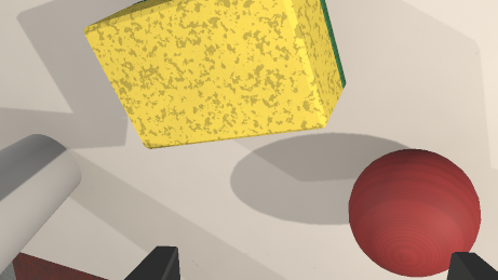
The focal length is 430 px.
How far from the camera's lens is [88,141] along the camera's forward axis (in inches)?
11.52

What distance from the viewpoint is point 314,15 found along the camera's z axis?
0.169 m

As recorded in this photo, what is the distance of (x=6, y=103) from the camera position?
303 mm

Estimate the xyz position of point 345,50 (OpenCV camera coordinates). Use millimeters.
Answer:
(43, -40, 192)

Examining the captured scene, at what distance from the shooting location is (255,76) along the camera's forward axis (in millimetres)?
169

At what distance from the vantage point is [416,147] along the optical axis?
0.203 metres

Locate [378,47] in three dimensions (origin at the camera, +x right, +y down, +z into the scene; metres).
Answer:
(0.056, -0.040, 0.185)

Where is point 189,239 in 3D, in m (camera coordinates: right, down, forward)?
(-0.042, 0.071, 0.309)

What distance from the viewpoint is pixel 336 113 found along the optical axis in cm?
21.1

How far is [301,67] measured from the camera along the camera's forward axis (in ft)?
0.523

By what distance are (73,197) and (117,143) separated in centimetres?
8.1

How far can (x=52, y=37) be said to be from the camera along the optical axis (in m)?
0.255

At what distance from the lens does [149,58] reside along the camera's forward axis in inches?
7.25
